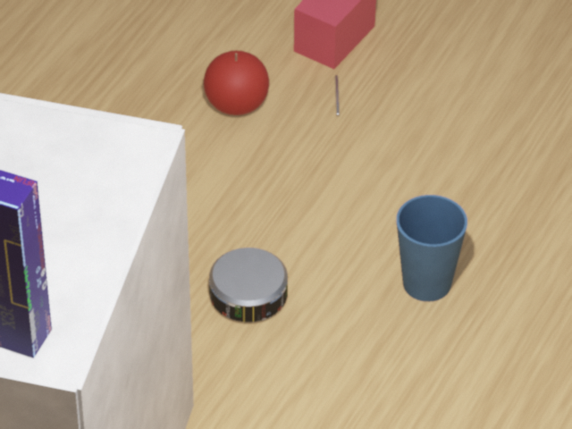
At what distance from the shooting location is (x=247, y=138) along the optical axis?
2707 mm

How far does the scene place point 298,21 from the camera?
2771mm

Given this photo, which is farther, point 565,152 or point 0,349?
point 565,152

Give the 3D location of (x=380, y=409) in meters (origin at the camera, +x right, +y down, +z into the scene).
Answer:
(0.098, 0.203, 2.431)

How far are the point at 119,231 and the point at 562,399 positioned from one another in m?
0.61

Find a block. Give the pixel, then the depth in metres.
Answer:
(332, 28), 2.746 metres

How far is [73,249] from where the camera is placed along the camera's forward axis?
204.0 cm

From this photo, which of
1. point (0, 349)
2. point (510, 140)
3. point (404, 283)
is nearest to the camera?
point (0, 349)

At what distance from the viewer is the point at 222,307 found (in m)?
2.50

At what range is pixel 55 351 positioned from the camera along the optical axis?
1.96 m

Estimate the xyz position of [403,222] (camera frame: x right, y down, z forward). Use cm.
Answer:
(12.6, 0.8, 250.6)

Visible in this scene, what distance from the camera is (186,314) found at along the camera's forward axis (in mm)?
2308

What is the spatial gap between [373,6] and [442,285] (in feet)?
1.46

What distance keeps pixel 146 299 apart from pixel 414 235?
1.637ft

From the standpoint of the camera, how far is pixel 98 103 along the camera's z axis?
2.75 metres

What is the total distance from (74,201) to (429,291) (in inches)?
22.25

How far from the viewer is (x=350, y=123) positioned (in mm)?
2726

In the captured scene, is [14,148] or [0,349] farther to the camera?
[14,148]
